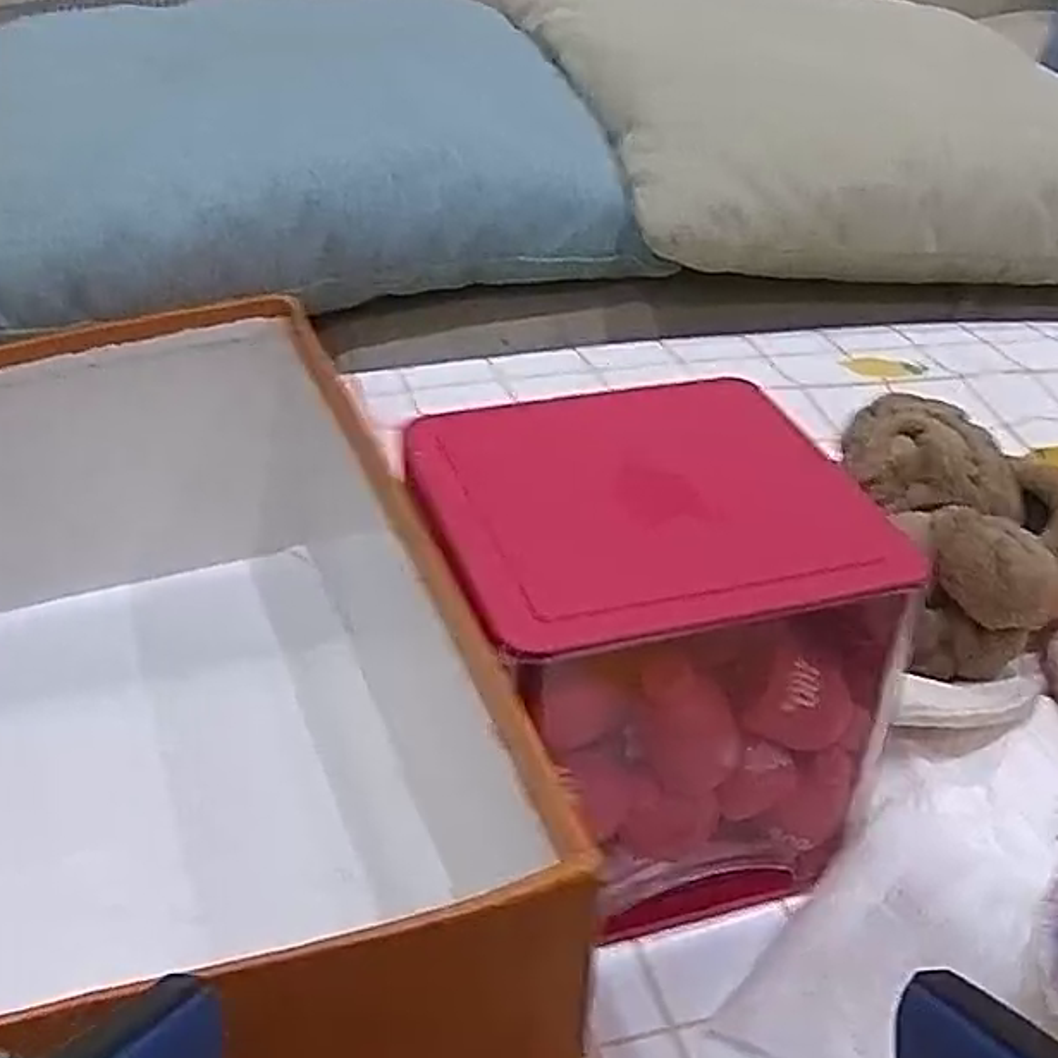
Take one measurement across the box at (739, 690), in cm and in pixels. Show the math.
True size: about 15.7 cm
Edges: (611, 393), (818, 871)
Apparent size = sqrt((818 - 611)^2 + (871 - 393)^2) = 521 px
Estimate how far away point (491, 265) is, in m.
0.690
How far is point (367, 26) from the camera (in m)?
0.773
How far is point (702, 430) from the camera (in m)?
0.370
